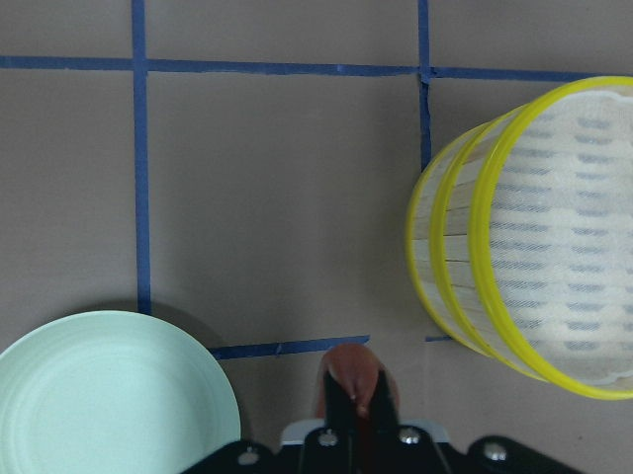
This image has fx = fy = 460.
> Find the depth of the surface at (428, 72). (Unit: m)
0.417
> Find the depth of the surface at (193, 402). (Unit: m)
0.371
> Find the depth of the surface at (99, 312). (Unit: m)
0.343
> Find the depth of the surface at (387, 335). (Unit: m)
0.408
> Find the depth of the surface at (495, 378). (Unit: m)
0.427
